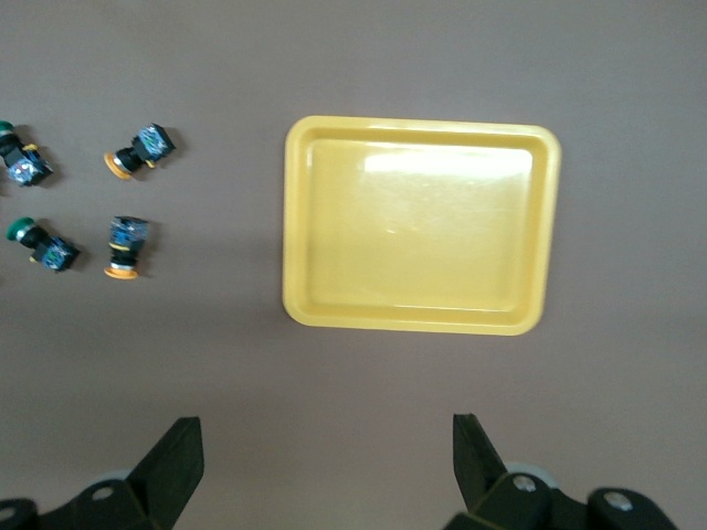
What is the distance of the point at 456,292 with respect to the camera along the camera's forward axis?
57.3 cm

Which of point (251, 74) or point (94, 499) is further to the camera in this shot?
point (251, 74)

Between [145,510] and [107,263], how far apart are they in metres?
0.56

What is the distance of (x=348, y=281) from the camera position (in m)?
0.57

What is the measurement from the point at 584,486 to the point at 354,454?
13.30 inches

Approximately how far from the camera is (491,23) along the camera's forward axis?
0.52 metres

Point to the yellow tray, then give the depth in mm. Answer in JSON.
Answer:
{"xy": [420, 226], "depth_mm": 559}

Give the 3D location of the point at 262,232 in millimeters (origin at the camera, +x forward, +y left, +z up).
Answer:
(568, 124, 46)

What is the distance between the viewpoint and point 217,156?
0.55 m

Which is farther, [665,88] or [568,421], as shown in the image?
[568,421]

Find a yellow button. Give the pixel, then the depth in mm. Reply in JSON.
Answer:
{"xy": [138, 149], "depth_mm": 527}

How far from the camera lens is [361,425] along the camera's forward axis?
60.8 centimetres

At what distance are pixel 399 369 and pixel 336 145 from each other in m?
0.31

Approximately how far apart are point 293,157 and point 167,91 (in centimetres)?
18.7

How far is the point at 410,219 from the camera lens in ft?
1.83

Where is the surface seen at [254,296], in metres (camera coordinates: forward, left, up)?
(0.583, 0.138, -0.040)

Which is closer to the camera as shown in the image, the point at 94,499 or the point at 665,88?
the point at 94,499

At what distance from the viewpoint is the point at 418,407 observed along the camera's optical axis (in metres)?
0.60

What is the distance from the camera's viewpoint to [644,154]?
535mm
